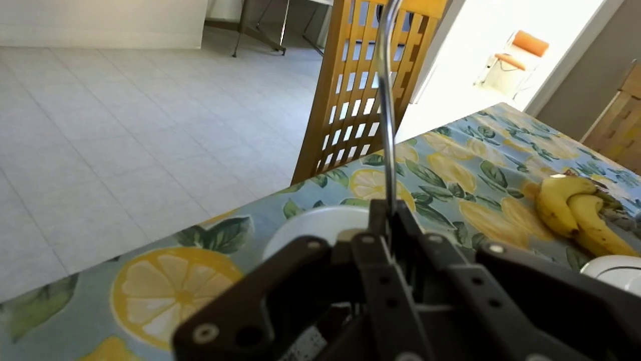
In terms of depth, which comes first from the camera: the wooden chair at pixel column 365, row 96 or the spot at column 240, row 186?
Should be the wooden chair at pixel column 365, row 96.

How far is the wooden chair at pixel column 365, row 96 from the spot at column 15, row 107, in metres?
Estimated: 1.405 m.

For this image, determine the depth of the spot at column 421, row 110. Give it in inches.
That's 122.6 in.

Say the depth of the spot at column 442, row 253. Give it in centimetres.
It's roughly 11.8 cm from the lens.

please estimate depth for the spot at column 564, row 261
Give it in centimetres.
41.1 cm.

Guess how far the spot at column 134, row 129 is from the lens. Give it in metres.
The camera is 1.572 m from the spot at column 134, row 129.

